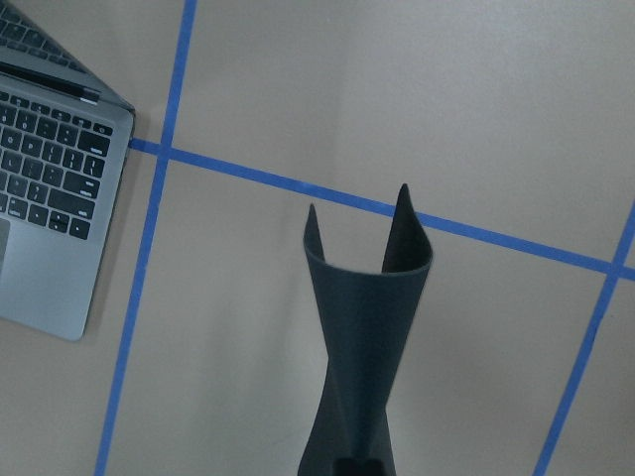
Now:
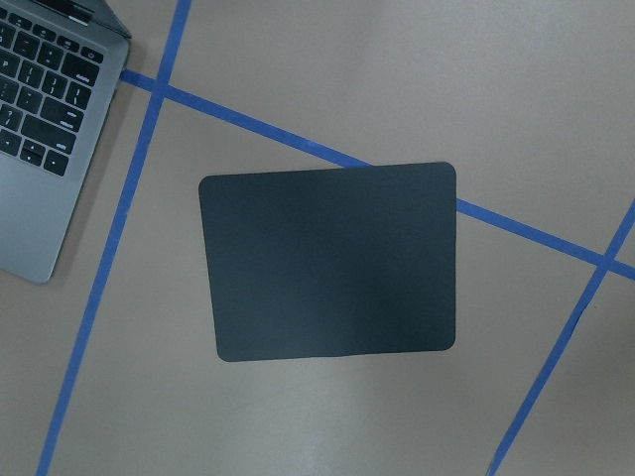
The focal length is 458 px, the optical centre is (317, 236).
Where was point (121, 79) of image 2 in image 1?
[130, 147]
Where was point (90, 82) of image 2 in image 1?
[103, 153]
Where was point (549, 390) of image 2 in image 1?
[576, 406]
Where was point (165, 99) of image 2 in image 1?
[169, 160]
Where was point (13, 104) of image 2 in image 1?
[39, 181]
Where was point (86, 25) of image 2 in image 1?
[96, 104]
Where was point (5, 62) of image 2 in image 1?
[30, 145]
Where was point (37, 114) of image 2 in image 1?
[60, 187]
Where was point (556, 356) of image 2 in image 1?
[578, 370]
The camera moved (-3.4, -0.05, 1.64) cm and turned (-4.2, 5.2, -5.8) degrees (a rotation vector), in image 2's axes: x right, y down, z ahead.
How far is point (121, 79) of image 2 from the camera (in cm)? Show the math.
In image 1: (130, 147)
Lens distortion: small
With the camera's turn undone = (130, 147) rotated by (4.2, -5.2, 5.8) degrees = (88, 85)
Shift in x = 88 - 121 = -33 px
Pixels from centre = 88 - 317 = -229 px
Depth = (focal length * move right - pixels from centre * move ahead) / shift = (458 * (-3.4) - (-229) * 1.64) / (-33) = (-1557.2 - (-375.56)) / (-33) = -1181.64 / (-33) = 35.8 cm
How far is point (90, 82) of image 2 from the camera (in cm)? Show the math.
In image 1: (103, 153)
Lens distortion: small
With the camera's turn undone = (103, 153) rotated by (4.2, -5.2, 5.8) degrees = (58, 88)
Shift in x = 58 - 90 = -32 px
Pixels from centre = 58 - 317 = -259 px
Depth = (focal length * move right - pixels from centre * move ahead) / shift = (458 * (-3.4) - (-259) * 1.64) / (-32) = (-1557.2 - (-424.76)) / (-32) = -1132.44 / (-32) = 35.4 cm
